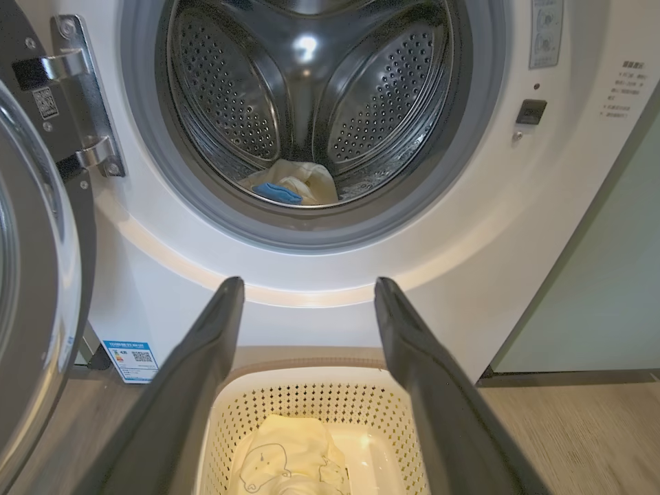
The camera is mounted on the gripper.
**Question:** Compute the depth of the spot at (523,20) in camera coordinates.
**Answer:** Its depth is about 0.266 metres.

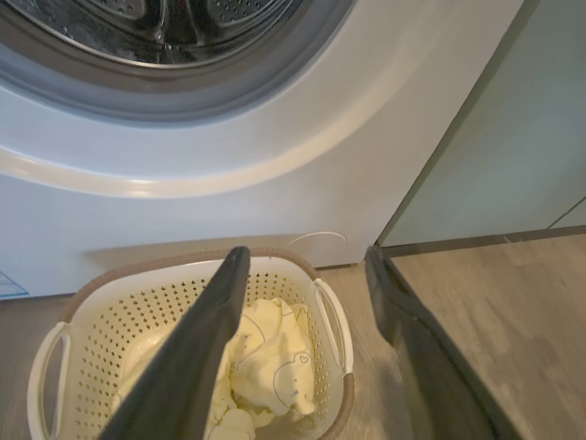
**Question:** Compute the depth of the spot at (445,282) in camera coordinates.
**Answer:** Its depth is about 0.600 metres.

